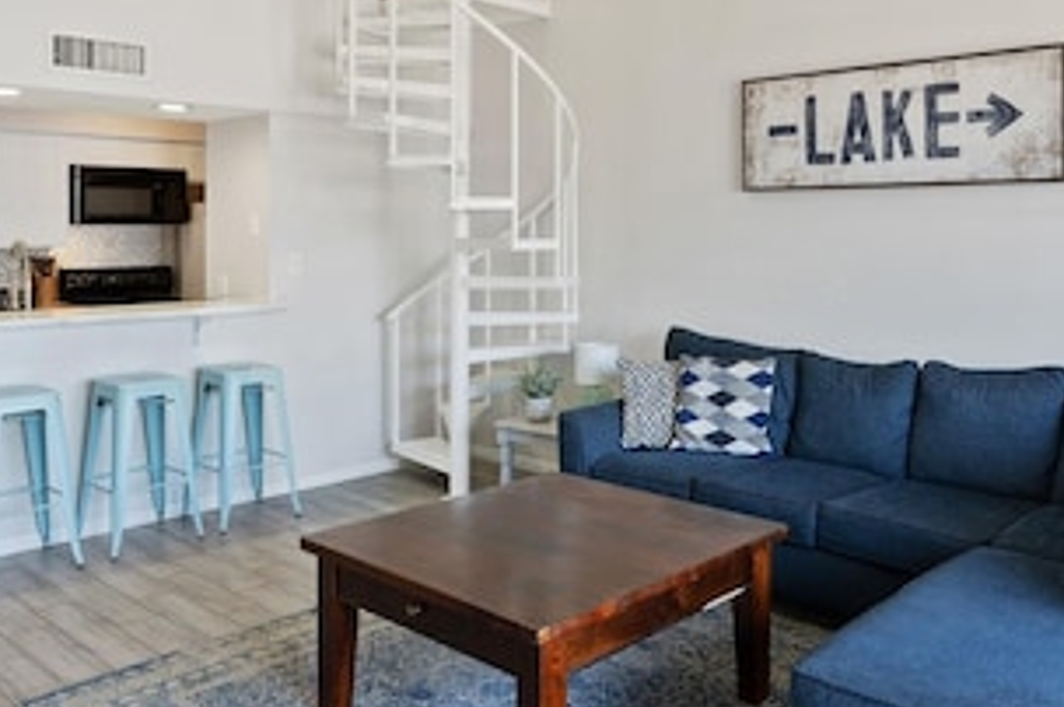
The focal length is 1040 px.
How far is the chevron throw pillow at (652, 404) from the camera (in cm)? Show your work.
Opposite edges: (648, 360), (648, 450)
Real span: about 37.5 cm
Span in pixels = 450 - 360 = 90 px
Depth = focal length * real span / span in pixels = 1040 * 37.5 / 90 = 433.3 cm
